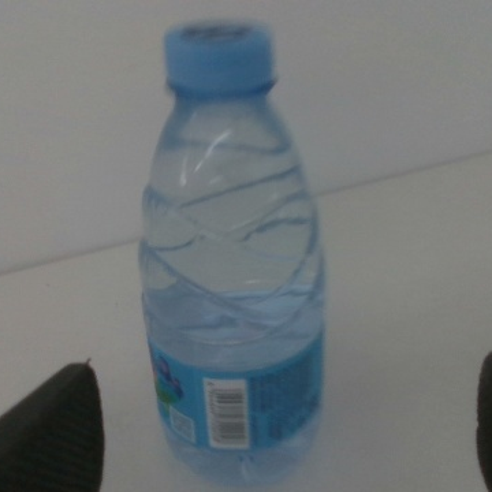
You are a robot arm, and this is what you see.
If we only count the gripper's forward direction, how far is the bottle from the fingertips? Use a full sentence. The along-axis distance from the fingertips to the bottle works out to 8.1 cm.
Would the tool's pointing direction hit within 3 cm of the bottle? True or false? False.
